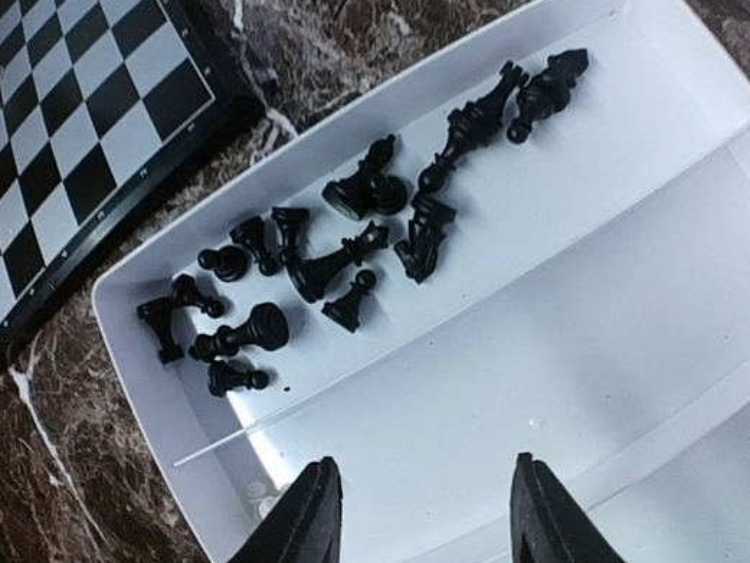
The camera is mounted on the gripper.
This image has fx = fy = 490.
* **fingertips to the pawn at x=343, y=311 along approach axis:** 86 mm
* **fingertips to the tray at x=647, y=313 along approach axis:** 82 mm
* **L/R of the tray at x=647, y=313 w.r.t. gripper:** right
